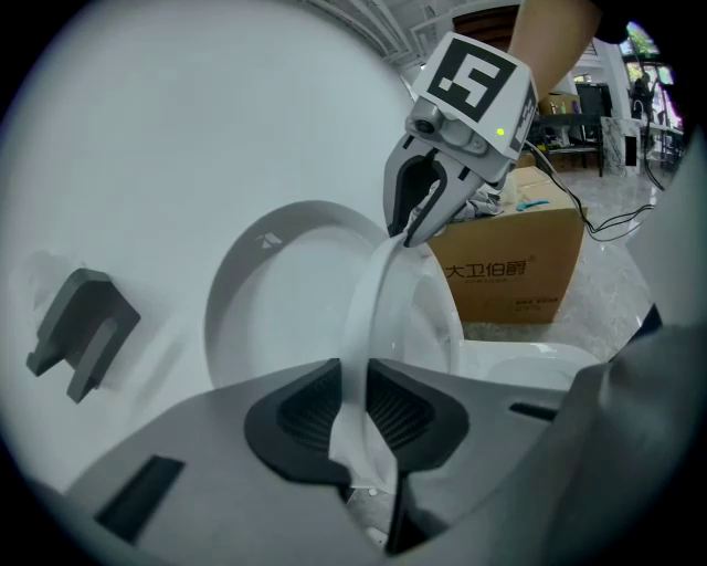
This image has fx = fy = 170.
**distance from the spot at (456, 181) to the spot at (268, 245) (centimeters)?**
Approx. 19.4 cm

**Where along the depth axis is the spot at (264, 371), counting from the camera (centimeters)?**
Approx. 13.4 cm

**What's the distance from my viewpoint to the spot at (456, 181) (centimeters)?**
Approx. 12.2 cm

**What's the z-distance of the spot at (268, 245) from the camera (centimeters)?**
Approx. 16.4 cm

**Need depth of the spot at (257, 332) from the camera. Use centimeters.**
Approx. 14.1 cm

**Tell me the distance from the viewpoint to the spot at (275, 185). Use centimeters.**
Approx. 31.4 cm

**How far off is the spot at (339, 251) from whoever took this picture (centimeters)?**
Approx. 24.7 cm

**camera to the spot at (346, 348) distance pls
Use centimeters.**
Approx. 11.2 cm

